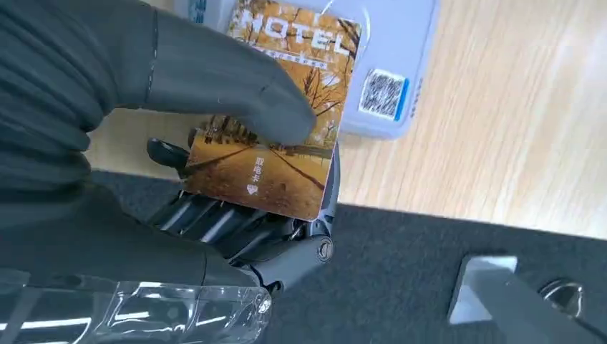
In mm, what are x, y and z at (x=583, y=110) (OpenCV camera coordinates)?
(225, -52, 246)

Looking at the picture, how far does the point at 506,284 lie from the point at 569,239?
1.791 ft

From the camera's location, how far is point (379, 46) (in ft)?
0.509

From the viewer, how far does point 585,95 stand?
0.796 feet

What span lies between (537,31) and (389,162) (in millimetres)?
140

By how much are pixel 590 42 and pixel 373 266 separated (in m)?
1.049

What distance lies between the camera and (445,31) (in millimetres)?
198

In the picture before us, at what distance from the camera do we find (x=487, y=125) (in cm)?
22.6

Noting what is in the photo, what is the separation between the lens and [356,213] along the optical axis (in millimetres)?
1102

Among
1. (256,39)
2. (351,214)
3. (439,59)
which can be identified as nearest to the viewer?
(256,39)

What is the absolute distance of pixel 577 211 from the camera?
277 millimetres

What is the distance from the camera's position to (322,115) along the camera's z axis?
5.79 inches

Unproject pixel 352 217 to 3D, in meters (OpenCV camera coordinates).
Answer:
(0.173, 0.152, 1.101)

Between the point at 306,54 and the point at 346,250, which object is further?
the point at 346,250

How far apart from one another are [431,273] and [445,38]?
1.260m

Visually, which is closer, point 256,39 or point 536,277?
point 256,39

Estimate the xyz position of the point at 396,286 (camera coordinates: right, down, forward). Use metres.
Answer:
(0.372, 0.448, 1.236)

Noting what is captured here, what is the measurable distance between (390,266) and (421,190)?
3.502 feet

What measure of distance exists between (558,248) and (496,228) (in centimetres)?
44.5

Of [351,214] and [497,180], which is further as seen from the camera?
[351,214]

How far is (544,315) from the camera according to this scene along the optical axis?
1077mm

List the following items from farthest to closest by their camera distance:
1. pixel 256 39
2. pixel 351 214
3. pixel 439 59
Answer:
pixel 351 214 > pixel 439 59 > pixel 256 39

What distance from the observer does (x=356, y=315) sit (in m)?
1.216
